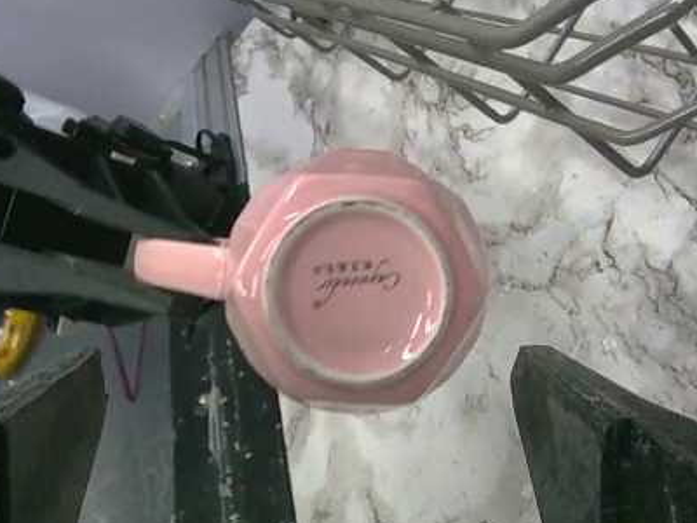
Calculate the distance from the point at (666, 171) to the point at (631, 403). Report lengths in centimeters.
Approximately 23.4 cm.
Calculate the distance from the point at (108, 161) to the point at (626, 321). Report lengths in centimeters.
Approximately 22.5 cm.
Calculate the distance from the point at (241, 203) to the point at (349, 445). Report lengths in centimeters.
Approximately 28.6 cm.
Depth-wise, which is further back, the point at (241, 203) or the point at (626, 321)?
The point at (241, 203).
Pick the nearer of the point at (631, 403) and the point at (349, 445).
The point at (631, 403).
